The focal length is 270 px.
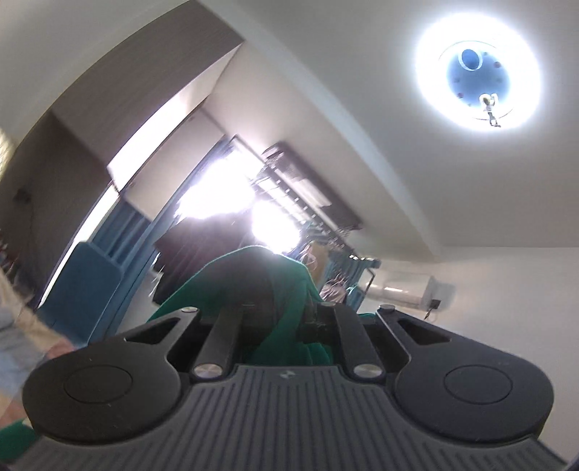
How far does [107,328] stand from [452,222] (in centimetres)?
364.9

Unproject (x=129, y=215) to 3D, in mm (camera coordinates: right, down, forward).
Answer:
(-1582, -136, 2354)

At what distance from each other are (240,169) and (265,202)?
596 mm

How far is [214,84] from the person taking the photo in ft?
7.365

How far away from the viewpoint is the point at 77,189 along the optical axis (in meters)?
1.349

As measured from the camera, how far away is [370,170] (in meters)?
2.241

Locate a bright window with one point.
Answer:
[224, 203]

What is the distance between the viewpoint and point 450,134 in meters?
1.685

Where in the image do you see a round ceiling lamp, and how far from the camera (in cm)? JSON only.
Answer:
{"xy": [478, 76], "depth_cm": 117.3}

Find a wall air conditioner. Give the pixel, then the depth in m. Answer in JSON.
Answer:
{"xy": [402, 286], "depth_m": 2.789}

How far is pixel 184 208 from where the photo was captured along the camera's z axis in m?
2.593

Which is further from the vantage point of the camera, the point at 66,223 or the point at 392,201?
the point at 392,201

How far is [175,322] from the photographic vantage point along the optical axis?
0.271ft

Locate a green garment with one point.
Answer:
(290, 290)

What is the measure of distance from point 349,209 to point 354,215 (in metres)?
0.095

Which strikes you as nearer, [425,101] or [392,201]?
[425,101]

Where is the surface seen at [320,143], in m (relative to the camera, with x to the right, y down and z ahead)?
(0.258, -0.747, 2.294)

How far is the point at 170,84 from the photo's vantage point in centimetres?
131.9

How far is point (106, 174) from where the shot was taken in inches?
57.33

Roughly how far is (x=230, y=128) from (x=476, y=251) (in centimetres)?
302.2

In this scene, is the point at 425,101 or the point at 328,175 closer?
the point at 425,101
